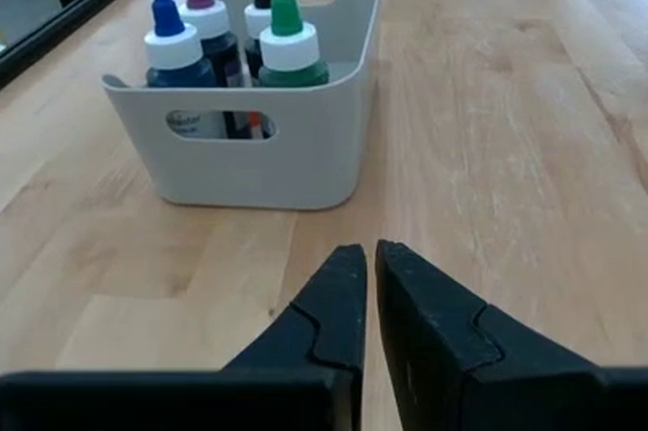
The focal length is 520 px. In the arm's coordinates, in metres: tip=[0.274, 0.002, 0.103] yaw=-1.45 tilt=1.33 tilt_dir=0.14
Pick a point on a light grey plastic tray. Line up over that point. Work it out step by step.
Light grey plastic tray: pixel (292, 170)
Going straight down, the gripper lands: below the picture
Gap right in the picture ~ -0.028 m
Gap up in the picture ~ 0.141 m
Picture right, in the arm's axes = (cos(yaw), sin(yaw)) = (cos(-1.45), sin(-1.45)) = (0.121, -0.993)
Picture up, in the arm's axes = (-sin(yaw), cos(yaw)) = (0.993, 0.121)
Move = gap right * picture right + gap up * picture up = -0.028 * (0.121, -0.993) + 0.141 * (0.993, 0.121) = (0.137, 0.045) m
Target = tip + move = (0.274, 0.002) + (0.137, 0.045) = (0.411, 0.047) m
Distance to move = sqrt(0.137**2 + 0.045**2) = 0.144 m
Lined up before the move (within 0.02 m)? 0.144 >= 0.02, so no
